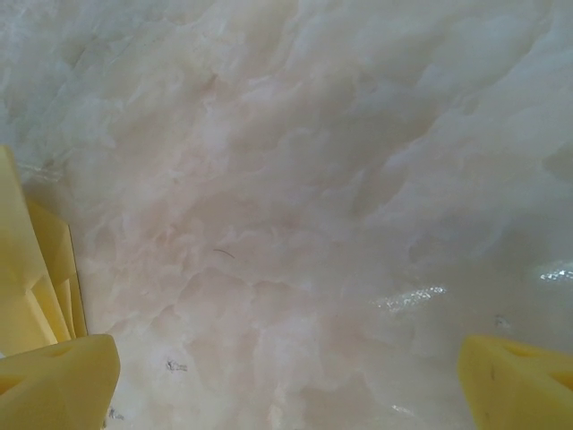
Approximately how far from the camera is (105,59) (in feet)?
0.81

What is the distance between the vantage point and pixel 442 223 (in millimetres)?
136

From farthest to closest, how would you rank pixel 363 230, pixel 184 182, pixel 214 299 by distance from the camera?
pixel 184 182, pixel 214 299, pixel 363 230

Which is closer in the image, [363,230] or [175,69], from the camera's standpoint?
[363,230]

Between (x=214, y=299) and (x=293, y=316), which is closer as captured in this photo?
(x=293, y=316)

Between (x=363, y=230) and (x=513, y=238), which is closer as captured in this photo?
(x=513, y=238)

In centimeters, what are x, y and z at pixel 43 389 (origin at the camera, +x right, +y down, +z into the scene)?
(-4.7, 3.3, 6.7)

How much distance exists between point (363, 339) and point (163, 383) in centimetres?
11.2

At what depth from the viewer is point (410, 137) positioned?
0.15 m

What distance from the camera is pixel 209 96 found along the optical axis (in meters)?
0.20

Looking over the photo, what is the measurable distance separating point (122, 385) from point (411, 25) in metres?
0.24

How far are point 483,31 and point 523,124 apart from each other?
0.04 metres

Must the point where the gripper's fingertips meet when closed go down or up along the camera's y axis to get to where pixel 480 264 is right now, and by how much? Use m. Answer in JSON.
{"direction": "up", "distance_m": 0.018}

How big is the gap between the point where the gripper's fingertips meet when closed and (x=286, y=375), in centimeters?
7.0

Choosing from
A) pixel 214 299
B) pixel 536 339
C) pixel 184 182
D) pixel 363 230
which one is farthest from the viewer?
pixel 184 182

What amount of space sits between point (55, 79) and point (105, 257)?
0.523 feet

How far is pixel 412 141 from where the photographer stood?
0.15 metres

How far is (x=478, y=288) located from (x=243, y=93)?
0.14 metres

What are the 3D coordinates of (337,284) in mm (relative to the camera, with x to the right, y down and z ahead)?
(21, 28, 151)

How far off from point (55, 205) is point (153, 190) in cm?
9.5

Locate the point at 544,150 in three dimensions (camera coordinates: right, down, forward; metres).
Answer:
(0.092, -0.025, 0.124)

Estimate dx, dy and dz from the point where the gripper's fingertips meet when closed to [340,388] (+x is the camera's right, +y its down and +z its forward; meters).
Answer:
(0.021, 0.034, 0.051)

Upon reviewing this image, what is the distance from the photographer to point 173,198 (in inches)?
7.89

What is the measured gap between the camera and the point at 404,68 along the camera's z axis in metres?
0.15

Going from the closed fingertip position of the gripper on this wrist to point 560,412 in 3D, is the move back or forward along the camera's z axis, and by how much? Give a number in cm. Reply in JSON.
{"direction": "back", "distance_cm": 3.3}

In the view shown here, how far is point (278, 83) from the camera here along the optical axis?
17.9cm

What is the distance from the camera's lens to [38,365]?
72 mm
